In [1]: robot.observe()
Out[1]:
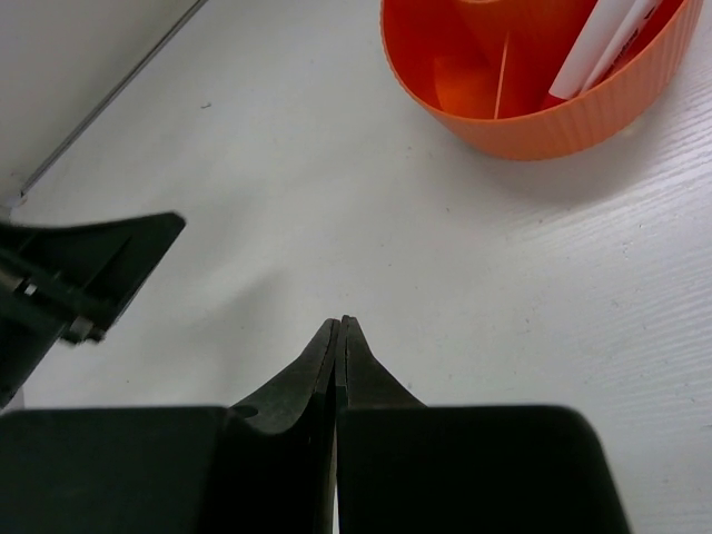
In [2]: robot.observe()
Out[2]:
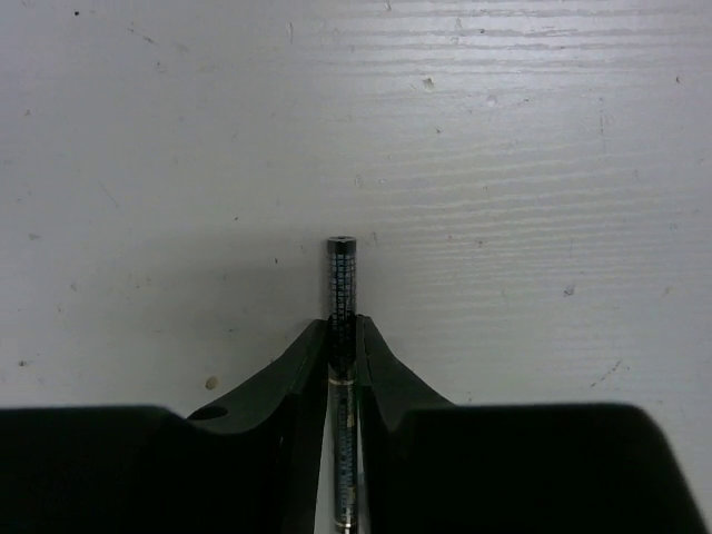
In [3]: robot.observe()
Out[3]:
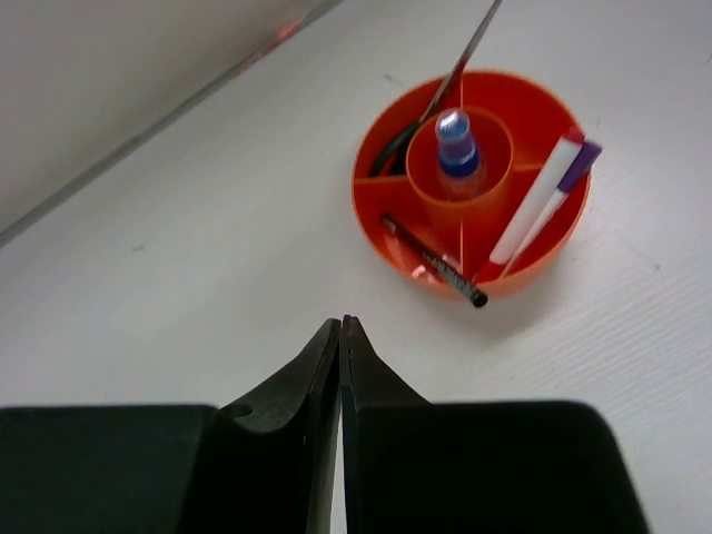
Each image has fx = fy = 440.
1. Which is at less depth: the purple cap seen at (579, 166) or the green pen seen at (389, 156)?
the purple cap
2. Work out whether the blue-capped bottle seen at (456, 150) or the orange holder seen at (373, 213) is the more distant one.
the orange holder
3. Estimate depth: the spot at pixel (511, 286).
284 millimeters
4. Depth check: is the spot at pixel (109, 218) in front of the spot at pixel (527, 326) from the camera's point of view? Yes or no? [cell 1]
no
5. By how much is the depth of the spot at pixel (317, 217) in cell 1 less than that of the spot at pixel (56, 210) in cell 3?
155 millimeters
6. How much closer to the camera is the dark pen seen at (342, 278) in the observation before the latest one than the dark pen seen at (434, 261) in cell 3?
133 millimeters
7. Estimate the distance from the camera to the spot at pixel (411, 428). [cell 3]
32 millimeters
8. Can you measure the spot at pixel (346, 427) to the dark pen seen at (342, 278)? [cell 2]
53 millimeters
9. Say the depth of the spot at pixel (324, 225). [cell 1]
376 millimeters
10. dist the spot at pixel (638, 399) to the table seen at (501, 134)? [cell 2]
106 millimeters
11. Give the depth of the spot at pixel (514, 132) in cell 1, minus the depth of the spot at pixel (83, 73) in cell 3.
-229 millimeters
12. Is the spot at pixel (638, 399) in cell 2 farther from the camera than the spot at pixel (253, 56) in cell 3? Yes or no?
no
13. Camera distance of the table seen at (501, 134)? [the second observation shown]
137 millimeters
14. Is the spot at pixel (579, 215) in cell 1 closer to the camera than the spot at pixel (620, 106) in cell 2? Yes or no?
no
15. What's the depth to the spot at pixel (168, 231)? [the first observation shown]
289 millimeters
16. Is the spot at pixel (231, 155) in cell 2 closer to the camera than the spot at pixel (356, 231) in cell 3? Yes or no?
yes
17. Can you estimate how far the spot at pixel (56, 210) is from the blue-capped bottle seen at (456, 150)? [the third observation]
524 millimeters
